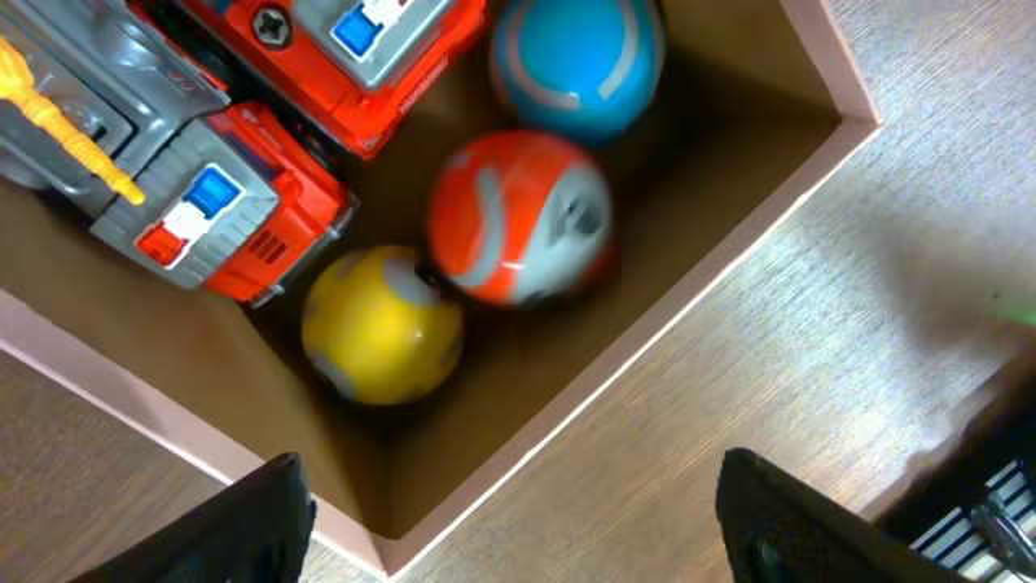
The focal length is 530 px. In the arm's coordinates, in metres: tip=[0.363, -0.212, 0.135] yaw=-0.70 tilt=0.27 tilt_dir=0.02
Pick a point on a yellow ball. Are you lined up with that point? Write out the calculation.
Yellow ball: at (382, 340)
Where the gripper would land: (460, 309)
Offset right in the picture ≈ -0.027 m
Offset up in the picture ≈ -0.006 m
Picture right, in the arm's axes = (cos(yaw), sin(yaw)) = (cos(-0.70), sin(-0.70)) = (0.765, -0.644)
Picture up, in the arm's axes = (-sin(yaw), cos(yaw)) = (0.644, 0.765)
Move = offset right * picture right + offset up * picture up = -0.027 * (0.765, -0.644) + (-0.006) * (0.644, 0.765) = (-0.025, 0.013) m
Target = tip + move = (0.363, -0.212) + (-0.025, 0.013) = (0.338, -0.199) m
Length of the move = sqrt((-0.025)^2 + 0.013^2) = 0.028 m
Lined up (within 0.02 m)? 0.028 >= 0.02, so no
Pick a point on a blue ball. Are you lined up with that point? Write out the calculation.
Blue ball: at (577, 59)
Where the gripper would land: (460, 309)
Offset right in the picture ≈ 0.036 m
Offset up in the picture ≈ 0.084 m
Picture right, in the arm's axes = (cos(yaw), sin(yaw)) = (cos(-0.70), sin(-0.70)) = (0.765, -0.644)
Picture up, in the arm's axes = (-sin(yaw), cos(yaw)) = (0.644, 0.765)
Move = offset right * picture right + offset up * picture up = 0.036 * (0.765, -0.644) + 0.084 * (0.644, 0.765) = (0.082, 0.041) m
Target = tip + move = (0.363, -0.212) + (0.082, 0.041) = (0.445, -0.171) m
Length of the move = sqrt(0.082^2 + 0.041^2) = 0.092 m
Lined up (within 0.02 m)? 0.092 >= 0.02, so no
